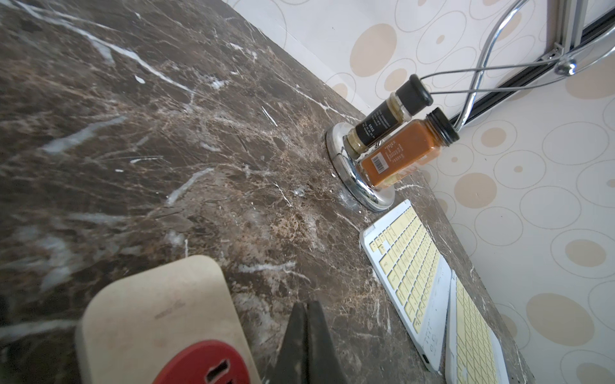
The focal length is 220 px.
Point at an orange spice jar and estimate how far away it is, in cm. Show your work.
Position in the image: (413, 147)
Endpoints: (395, 134), (419, 165)
Size in the image = sqrt((419 - 395)^2 + (165 - 134)^2) = 39 px
True size ≈ 4.5 cm
Distance from the camera = focal length * true size / size in the image = 220 * 4.5 / 39 = 25.4 cm
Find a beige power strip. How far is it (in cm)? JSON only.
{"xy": [167, 308], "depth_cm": 7.8}
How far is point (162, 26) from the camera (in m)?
0.192
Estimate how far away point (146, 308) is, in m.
0.074
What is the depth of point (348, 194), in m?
0.284
